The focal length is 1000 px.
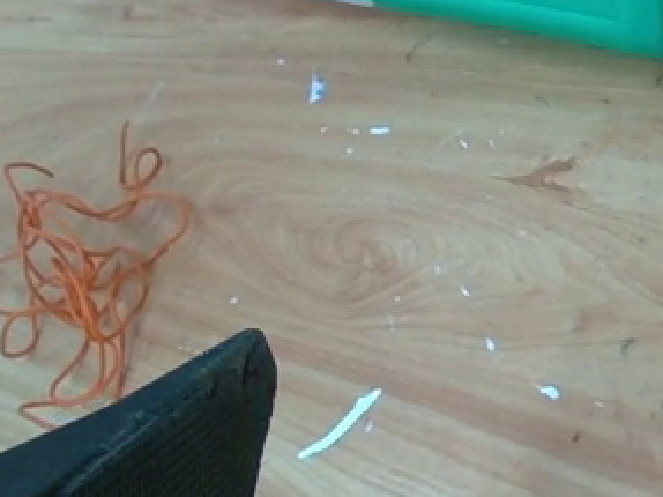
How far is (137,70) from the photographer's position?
0.468 m

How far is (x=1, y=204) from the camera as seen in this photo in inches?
19.15

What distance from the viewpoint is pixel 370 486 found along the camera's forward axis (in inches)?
11.79

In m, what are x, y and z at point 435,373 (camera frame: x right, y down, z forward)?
(0.032, 0.038, 0.301)

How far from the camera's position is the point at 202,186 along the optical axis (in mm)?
406

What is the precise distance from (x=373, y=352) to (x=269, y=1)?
0.592 ft

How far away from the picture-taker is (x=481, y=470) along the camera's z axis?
27.9cm

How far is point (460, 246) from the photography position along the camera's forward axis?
31.6 centimetres

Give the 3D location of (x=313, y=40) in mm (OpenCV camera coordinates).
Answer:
(-5, -82, 404)

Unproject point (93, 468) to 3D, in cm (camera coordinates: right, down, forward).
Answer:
(-2.1, 2.0, 10.0)

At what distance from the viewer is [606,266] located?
0.280m

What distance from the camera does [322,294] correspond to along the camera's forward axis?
1.126 feet

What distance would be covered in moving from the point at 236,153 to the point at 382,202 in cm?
8.1

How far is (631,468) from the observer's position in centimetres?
25.0

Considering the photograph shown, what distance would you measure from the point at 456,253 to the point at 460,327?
0.086 ft

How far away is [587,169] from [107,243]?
0.210 m
